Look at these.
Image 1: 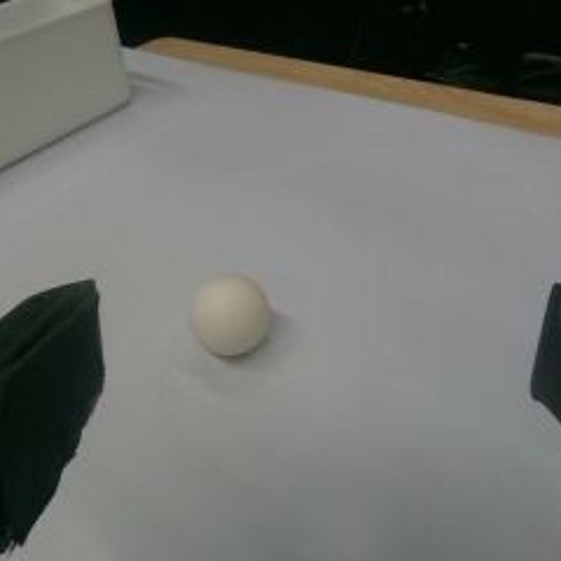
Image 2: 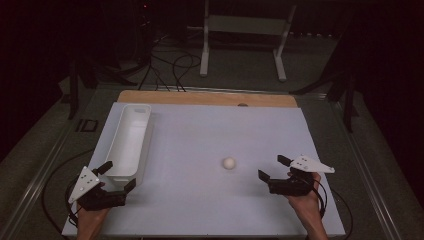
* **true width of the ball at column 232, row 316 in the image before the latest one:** 4.0 cm.
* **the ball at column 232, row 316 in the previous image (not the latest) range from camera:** 23.2 cm.
